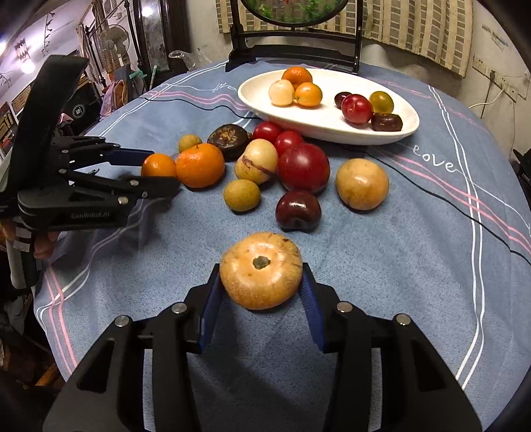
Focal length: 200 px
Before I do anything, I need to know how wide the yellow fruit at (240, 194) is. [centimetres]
It measures about 2.8 cm.
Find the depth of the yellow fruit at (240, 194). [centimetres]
It's 14.7 cm away.
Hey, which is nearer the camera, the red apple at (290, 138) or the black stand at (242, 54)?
The red apple, by the look of it.
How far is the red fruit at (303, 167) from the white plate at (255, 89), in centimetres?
Somewhere around 20.6 cm.
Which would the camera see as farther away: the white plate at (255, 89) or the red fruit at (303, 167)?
The white plate lies farther out.
